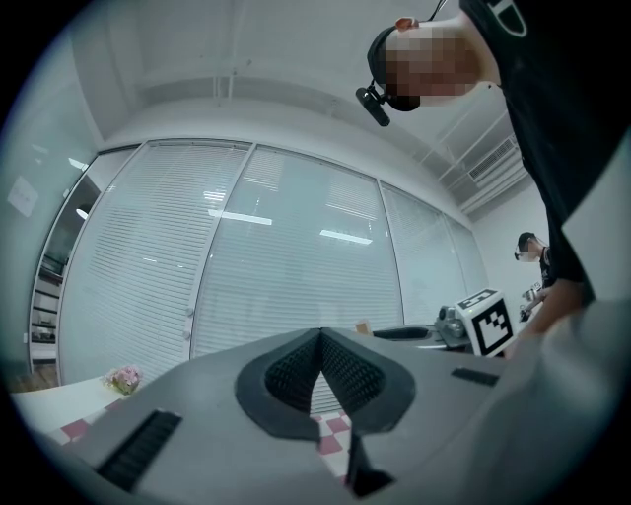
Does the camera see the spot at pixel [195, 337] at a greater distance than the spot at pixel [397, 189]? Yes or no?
no
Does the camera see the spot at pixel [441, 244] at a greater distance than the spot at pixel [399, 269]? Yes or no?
yes
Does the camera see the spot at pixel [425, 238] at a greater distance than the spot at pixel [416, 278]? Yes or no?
yes
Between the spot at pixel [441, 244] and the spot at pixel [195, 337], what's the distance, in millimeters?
1933 millimeters
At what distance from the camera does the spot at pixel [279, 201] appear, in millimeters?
825 millimeters
